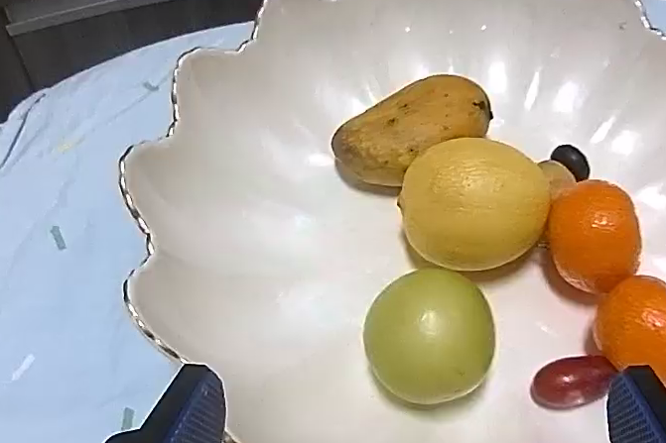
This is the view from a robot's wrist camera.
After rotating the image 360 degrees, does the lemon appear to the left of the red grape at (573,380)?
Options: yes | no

yes

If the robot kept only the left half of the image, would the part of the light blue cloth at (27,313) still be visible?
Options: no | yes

yes

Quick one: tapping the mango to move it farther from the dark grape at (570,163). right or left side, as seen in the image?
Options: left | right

right

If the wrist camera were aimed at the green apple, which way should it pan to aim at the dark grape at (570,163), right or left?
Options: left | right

right

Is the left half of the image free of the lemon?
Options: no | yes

yes

